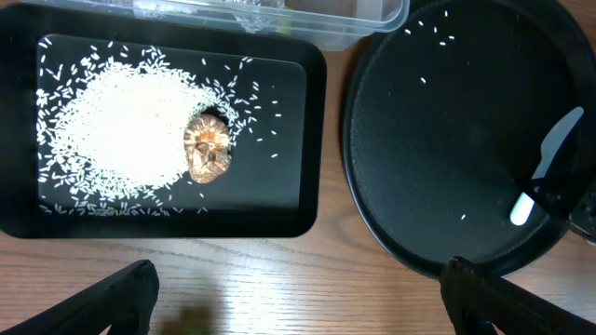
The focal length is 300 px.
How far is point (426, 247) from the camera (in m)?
0.372
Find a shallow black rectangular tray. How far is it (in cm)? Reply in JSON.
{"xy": [262, 199], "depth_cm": 32.3}
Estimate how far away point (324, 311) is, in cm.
35.1
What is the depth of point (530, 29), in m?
0.373
